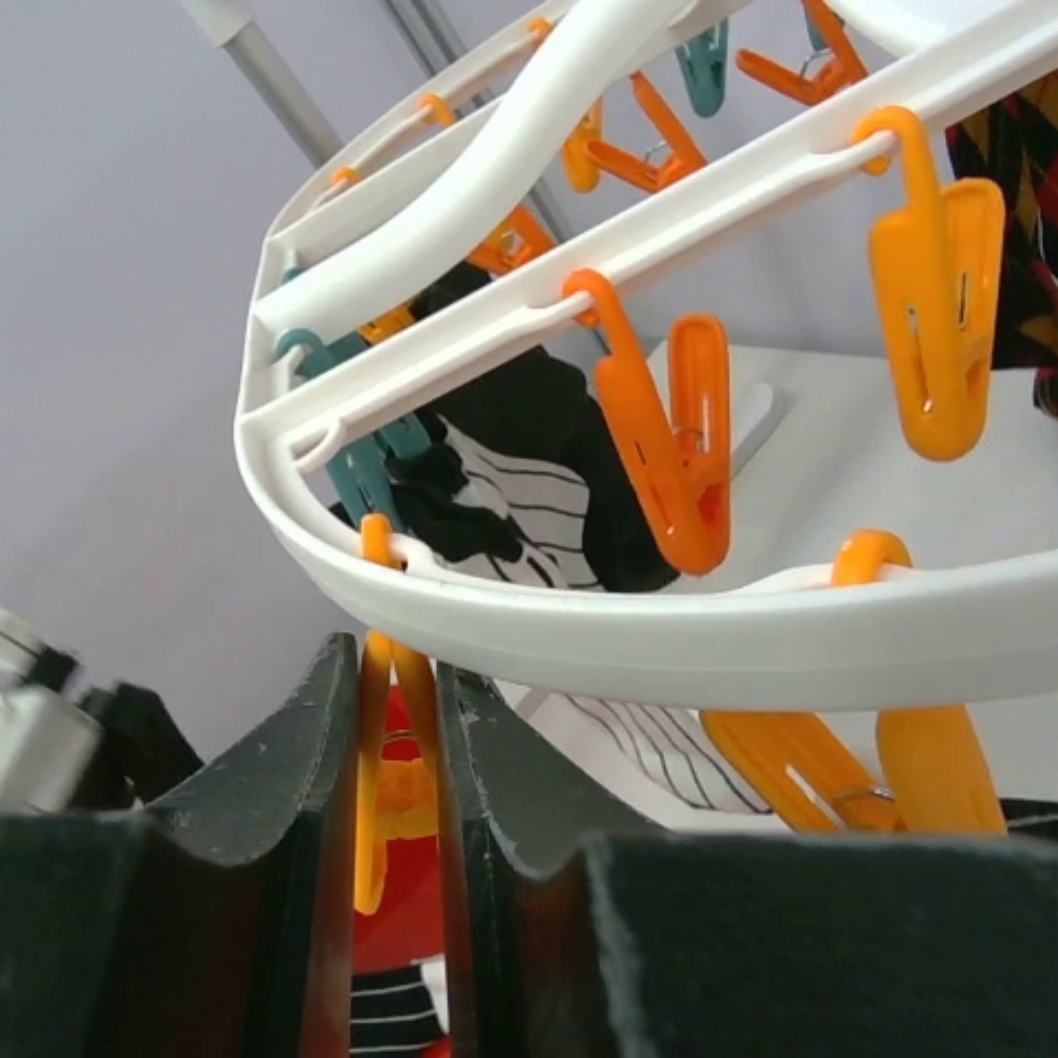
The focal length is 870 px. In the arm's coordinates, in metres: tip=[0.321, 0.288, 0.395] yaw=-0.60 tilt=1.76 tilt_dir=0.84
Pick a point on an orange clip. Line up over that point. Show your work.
Orange clip: pixel (937, 252)
Going straight down, the gripper lands at: (415, 662)
Offset right in the image: about 0.112 m
Offset up in the image: about 0.056 m
Image right, in the arm's axes = (cos(yaw), sin(yaw)) = (cos(-0.60), sin(-0.60)) = (0.825, -0.565)
Image up, in the arm's axes = (-sin(yaw), cos(yaw)) = (0.565, 0.825)
Move = offset right * image right + offset up * image up = 0.112 * (0.825, -0.565) + 0.056 * (0.565, 0.825) = (0.124, -0.017) m
Target = tip + move = (0.321, 0.288) + (0.124, -0.017) = (0.445, 0.271) m
Length of the move = sqrt(0.124^2 + (-0.017)^2) = 0.125 m
Lined up before the move (within 0.02 m)? 0.125 >= 0.02, so no
